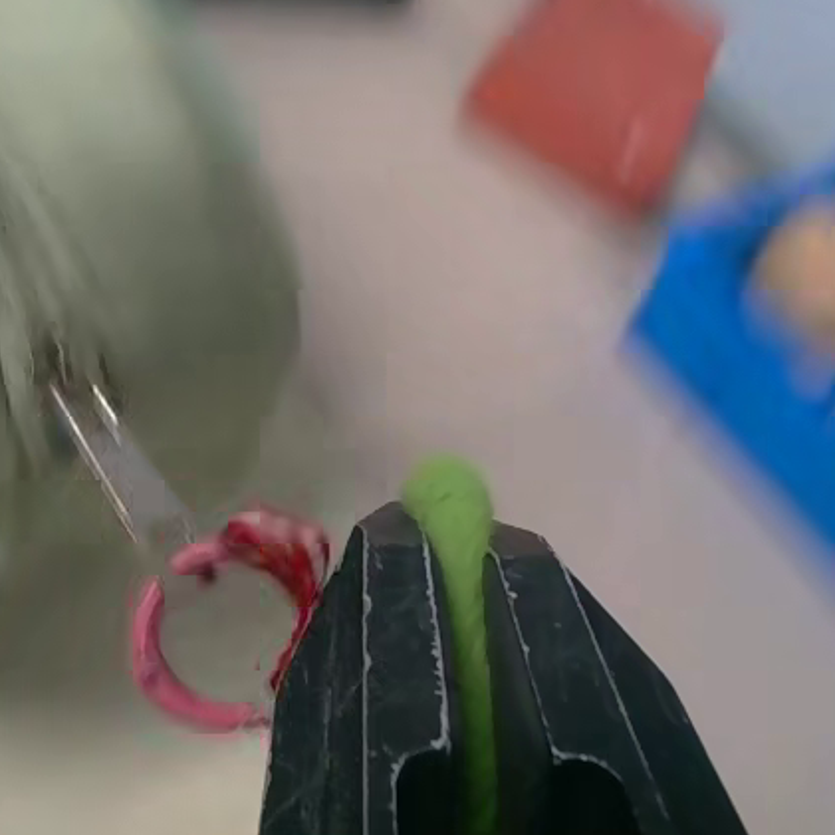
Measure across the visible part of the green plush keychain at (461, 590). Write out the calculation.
Physical size ≈ 3.5 cm
Opposite edges: (440, 457), (498, 820)
Size in the image = √((498 - 440)² + (820 - 457)²) = 368 px
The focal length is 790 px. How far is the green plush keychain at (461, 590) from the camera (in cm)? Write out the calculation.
Depth = focal length · physical size / size in the image = 790 · 3.5 / 368 = 7.5 cm
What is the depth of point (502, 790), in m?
0.07
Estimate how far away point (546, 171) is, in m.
0.43
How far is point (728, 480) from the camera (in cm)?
36.0
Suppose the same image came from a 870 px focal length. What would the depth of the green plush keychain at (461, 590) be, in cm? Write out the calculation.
Depth = focal length · physical size / size in the image = 870 · 3.5 / 368 = 8.3 cm
